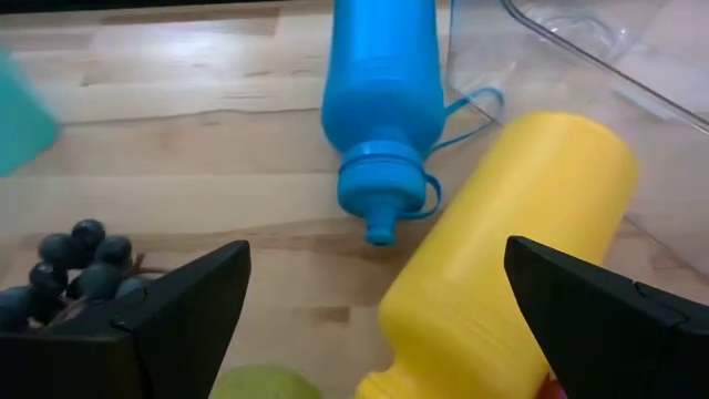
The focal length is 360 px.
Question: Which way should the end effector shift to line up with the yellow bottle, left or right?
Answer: Right.

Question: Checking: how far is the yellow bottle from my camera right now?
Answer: About 0.161 metres.

